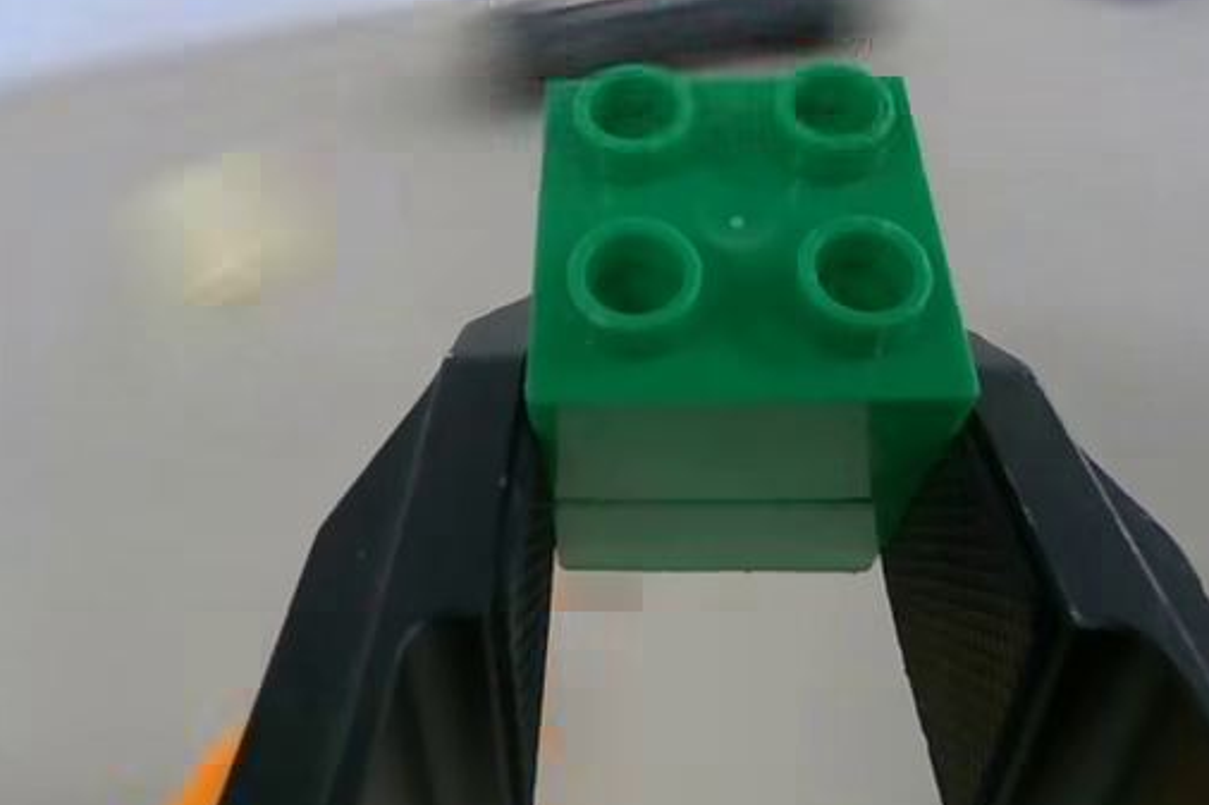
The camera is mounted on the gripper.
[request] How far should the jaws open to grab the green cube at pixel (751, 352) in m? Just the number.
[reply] 0.032
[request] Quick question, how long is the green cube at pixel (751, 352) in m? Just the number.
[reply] 0.045
